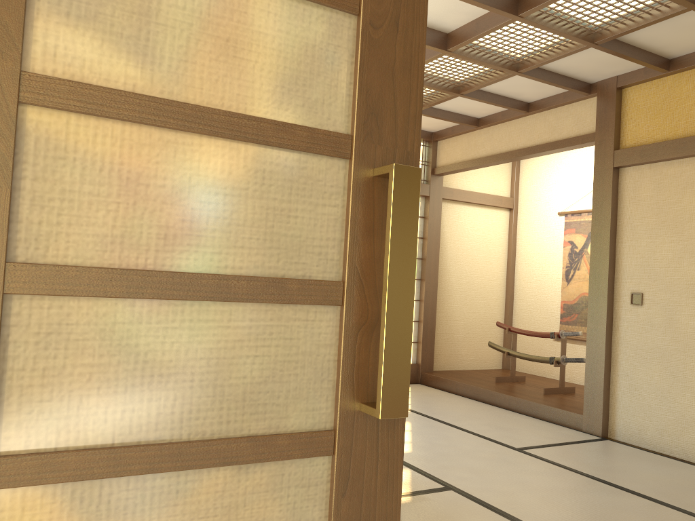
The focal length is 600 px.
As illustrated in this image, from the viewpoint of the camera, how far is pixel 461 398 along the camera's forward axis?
20.6 ft

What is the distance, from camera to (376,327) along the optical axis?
75 centimetres

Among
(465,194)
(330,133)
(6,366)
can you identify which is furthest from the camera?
(465,194)

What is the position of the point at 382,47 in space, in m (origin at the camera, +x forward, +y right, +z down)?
(0.76, 0.04, -0.27)

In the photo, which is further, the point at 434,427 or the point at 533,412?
the point at 533,412

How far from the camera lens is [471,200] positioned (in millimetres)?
7491

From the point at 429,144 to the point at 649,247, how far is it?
3151 millimetres

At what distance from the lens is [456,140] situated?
22.7 ft

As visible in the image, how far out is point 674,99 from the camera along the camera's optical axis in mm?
4642

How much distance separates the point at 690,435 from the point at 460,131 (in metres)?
3.83

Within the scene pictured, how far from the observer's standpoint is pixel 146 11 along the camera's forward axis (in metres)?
0.63

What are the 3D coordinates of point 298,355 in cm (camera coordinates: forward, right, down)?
(71, -6, 11)

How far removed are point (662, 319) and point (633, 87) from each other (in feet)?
6.25

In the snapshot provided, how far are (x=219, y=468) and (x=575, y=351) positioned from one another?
6893 mm

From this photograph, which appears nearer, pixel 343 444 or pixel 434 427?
pixel 343 444

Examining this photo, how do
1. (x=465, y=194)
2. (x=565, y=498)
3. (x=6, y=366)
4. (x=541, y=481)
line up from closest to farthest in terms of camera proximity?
1. (x=6, y=366)
2. (x=565, y=498)
3. (x=541, y=481)
4. (x=465, y=194)

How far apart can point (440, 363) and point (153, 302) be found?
694cm

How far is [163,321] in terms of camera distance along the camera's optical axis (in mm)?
633

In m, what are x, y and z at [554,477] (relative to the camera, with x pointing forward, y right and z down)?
(3.75, 1.29, 1.35)

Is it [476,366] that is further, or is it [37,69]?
[476,366]

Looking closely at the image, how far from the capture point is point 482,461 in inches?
158

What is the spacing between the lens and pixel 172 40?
2.10 feet

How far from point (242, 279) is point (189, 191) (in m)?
0.11
